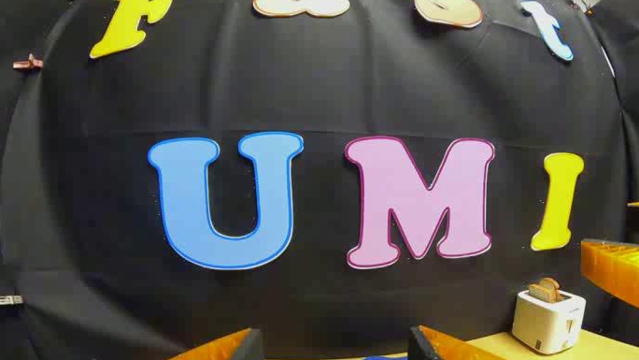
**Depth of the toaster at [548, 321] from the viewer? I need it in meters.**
Somewhere near 0.486 m.

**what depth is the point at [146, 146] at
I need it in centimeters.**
About 57.7 cm.

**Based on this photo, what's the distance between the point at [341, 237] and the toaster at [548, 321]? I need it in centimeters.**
I'd say 57.0 cm.

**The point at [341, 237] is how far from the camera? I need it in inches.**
That's 23.4 in.

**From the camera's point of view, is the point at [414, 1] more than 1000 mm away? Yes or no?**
no

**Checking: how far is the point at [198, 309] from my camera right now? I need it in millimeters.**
That's 591 mm.

